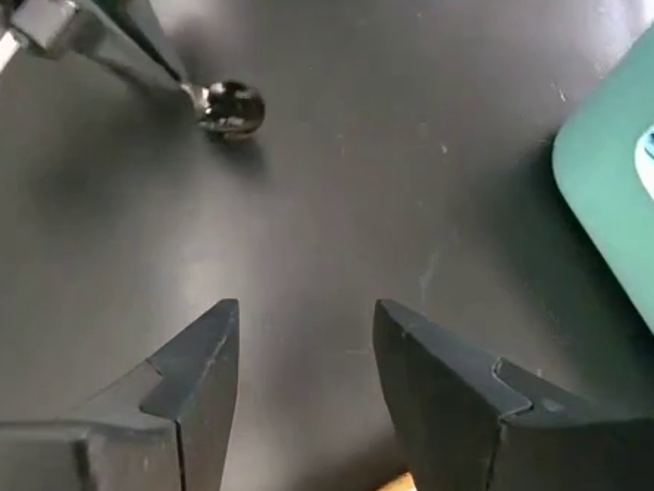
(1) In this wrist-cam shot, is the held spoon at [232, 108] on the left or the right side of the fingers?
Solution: Left.
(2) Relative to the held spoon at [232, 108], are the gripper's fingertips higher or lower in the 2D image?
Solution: Lower.
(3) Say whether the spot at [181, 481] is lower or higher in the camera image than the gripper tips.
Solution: Lower.
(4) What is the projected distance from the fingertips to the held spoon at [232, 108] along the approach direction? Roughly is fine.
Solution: 0.19m.
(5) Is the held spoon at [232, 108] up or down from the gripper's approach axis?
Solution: Up.
